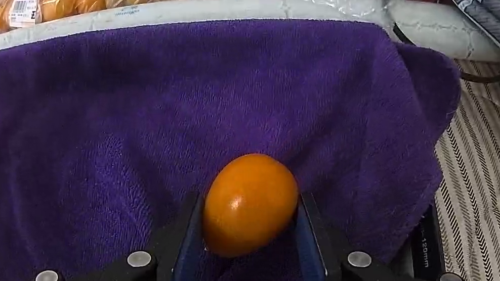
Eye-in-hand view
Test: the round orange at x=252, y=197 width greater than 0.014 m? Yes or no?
yes
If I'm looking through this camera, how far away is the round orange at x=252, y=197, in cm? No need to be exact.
10 cm
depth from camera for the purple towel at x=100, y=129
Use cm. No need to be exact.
16 cm
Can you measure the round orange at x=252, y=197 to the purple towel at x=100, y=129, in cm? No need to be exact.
10 cm
